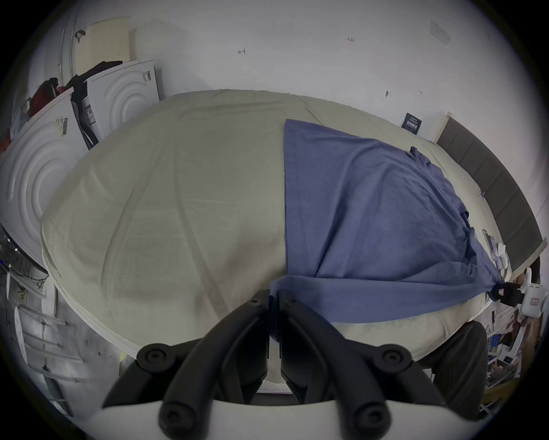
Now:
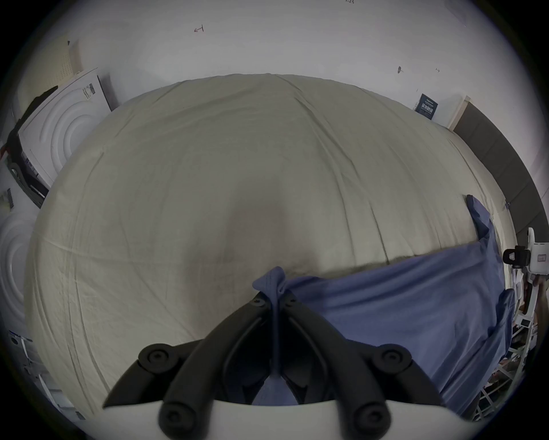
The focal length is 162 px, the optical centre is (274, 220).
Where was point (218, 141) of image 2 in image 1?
[271, 118]
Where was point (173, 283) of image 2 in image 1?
[258, 146]
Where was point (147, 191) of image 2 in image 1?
[237, 126]
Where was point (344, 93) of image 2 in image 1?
[339, 110]
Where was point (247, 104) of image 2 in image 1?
[281, 108]
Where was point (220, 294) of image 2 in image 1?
[280, 149]
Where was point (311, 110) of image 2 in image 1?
[315, 114]
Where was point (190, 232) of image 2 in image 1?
[265, 136]
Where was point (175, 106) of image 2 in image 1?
[234, 102]
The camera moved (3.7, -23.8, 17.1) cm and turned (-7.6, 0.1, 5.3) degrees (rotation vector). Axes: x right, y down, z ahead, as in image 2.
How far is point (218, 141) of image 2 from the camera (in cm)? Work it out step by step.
In image 1: (271, 118)
Lens distortion: too large to triangulate
Depth by eye ≈ 19.8 cm
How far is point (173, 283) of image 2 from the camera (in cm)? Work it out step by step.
In image 1: (258, 146)
Lens distortion: too large to triangulate
Depth by eye ≈ 11.3 cm
